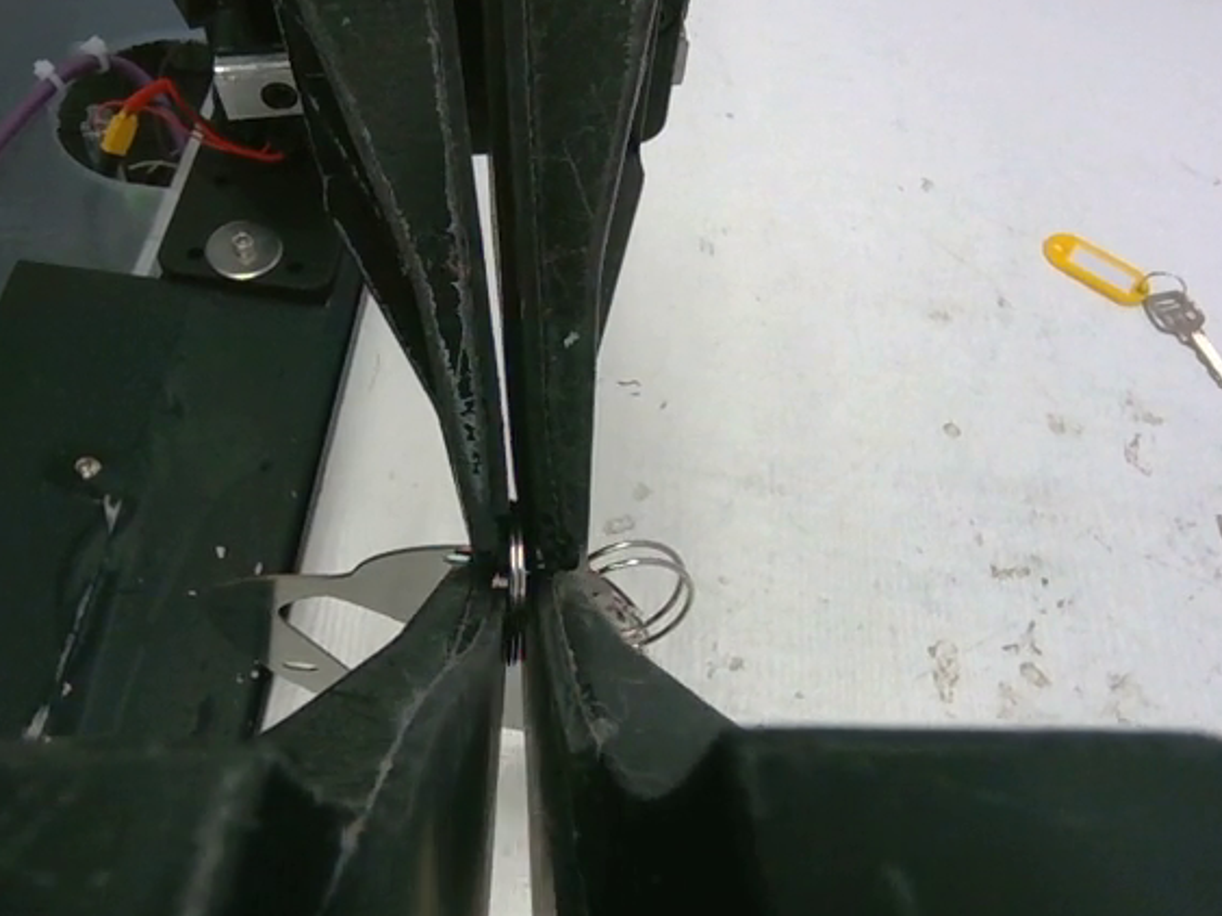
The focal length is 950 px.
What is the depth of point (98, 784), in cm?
3.3
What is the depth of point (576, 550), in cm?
12.8
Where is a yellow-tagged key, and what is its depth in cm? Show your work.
Pixel: (1082, 259)
Edge pixels: (1046, 238), (1146, 297)
Apparent size = √((1146 - 1046)² + (297 - 238)²) = 116 px
True size ≈ 5.0 cm
Depth = focal length · true size / apparent size = 950 · 5.0 / 116 = 40.9 cm
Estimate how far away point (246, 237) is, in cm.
38.1
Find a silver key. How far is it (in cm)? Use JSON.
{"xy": [1170, 311], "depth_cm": 41.7}
